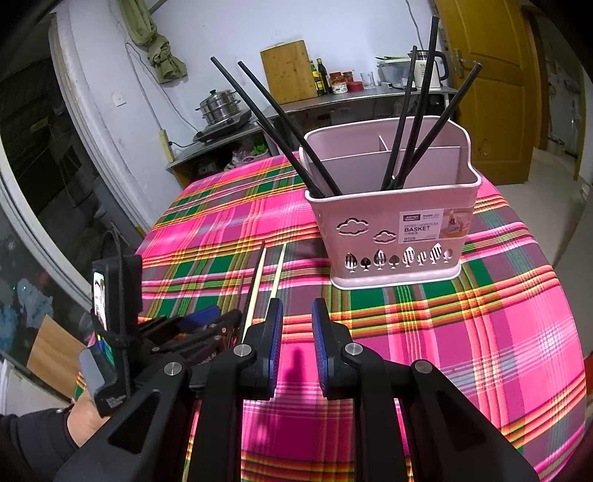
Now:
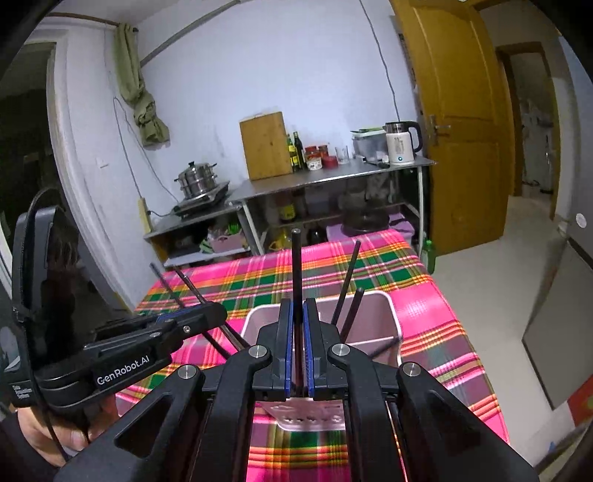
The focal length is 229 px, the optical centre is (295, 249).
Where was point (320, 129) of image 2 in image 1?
[344, 58]
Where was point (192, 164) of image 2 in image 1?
[213, 92]
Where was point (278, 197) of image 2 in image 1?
[303, 120]
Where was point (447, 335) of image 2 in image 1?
[495, 204]
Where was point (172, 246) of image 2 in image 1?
[195, 174]
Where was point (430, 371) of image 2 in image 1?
[488, 231]
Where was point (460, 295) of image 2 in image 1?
hidden
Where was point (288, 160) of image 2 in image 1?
[313, 85]
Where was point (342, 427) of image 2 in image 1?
[410, 280]
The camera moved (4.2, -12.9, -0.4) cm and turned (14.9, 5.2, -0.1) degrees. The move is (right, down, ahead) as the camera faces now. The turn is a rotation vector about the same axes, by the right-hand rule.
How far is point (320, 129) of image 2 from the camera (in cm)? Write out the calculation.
In image 1: (344, 58)
Lens distortion: too large to triangulate
Depth: about 139.8 cm
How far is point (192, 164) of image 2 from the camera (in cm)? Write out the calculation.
In image 1: (213, 92)
Lens distortion: too large to triangulate
Depth: about 128.3 cm
